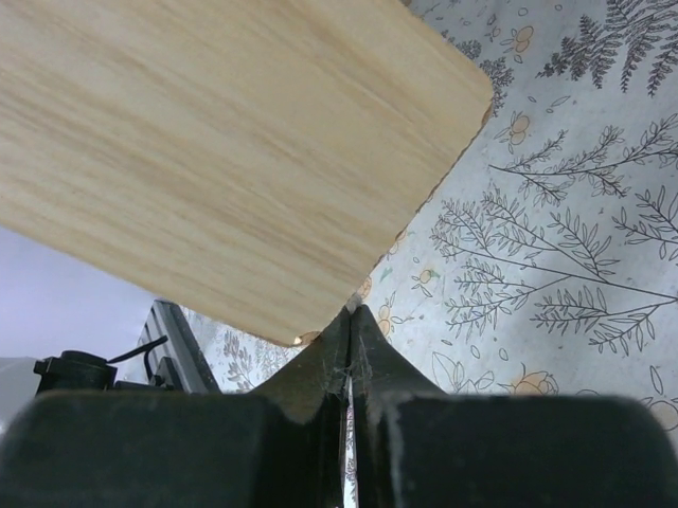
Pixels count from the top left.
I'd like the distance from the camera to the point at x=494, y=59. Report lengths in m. 0.267
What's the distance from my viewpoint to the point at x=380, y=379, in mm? 84
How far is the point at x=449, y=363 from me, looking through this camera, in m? 0.221
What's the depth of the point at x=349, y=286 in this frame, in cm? 9.1
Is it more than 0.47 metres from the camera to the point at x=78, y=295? yes
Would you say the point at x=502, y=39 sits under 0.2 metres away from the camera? no
